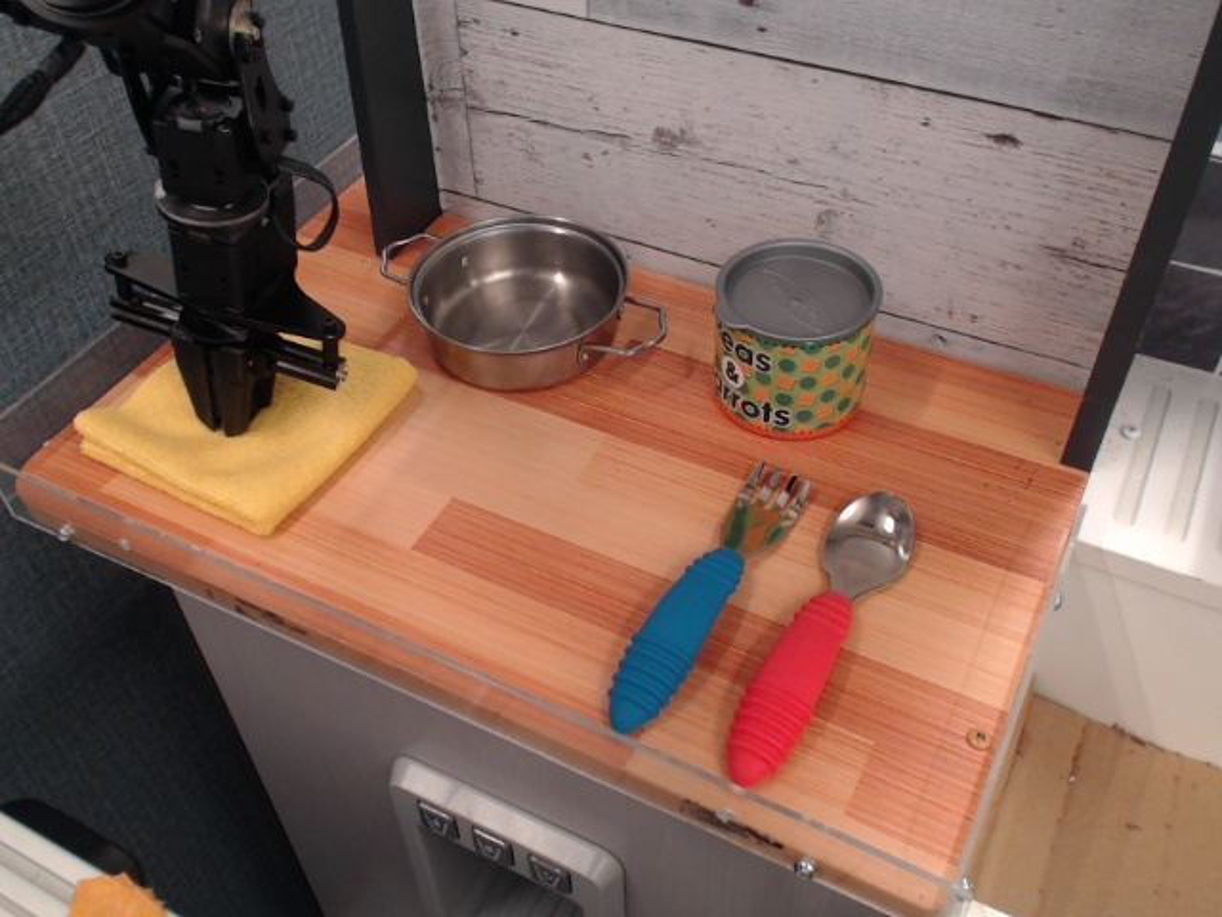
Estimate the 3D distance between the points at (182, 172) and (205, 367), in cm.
9.2
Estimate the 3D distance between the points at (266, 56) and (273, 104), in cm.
2.0
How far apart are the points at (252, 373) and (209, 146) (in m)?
0.10
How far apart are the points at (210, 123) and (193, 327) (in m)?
0.10
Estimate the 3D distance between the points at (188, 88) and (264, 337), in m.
0.10
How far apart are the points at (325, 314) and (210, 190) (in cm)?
6.6
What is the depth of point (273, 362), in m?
0.47
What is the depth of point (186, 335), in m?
0.47
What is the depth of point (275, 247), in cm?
46.3
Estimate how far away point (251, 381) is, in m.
0.47
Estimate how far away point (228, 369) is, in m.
0.47
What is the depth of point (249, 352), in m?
0.46
